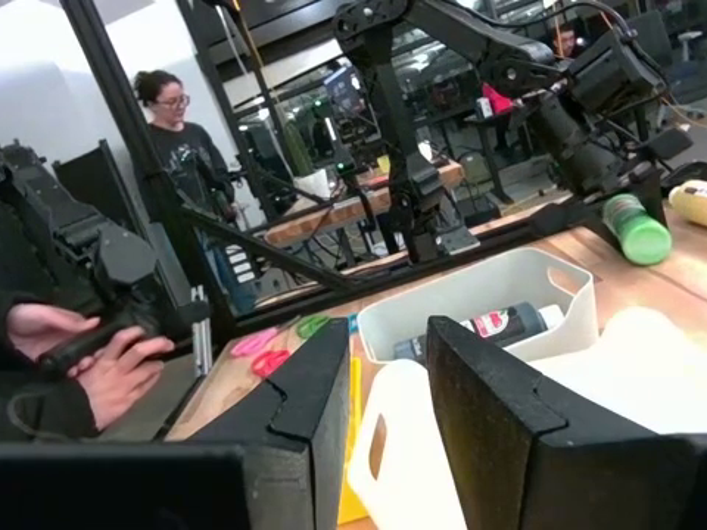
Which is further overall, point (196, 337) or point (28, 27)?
point (28, 27)

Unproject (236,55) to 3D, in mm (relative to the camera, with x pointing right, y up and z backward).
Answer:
(-695, 1245, -2837)

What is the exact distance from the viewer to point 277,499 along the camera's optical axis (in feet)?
0.15

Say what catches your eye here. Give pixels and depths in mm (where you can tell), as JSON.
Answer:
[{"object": "bottle", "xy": [637, 228], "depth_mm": 522}, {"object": "person", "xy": [177, 133]}]

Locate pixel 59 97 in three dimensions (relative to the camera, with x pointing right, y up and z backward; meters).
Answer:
(-1.629, 0.927, -2.631)

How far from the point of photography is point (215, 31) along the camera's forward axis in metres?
2.79

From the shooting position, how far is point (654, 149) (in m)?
0.52

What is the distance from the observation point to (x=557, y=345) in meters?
0.37

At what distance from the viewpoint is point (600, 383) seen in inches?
12.77

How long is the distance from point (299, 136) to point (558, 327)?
89.79 inches

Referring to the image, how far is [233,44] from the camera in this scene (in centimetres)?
282.5

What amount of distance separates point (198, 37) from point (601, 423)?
3.16 meters

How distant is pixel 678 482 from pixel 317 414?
41 mm

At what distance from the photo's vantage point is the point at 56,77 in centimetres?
261.3

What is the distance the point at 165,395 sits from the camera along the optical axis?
67.5 cm

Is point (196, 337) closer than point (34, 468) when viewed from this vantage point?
No

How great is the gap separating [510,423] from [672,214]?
71.4cm

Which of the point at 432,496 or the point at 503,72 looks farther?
the point at 503,72
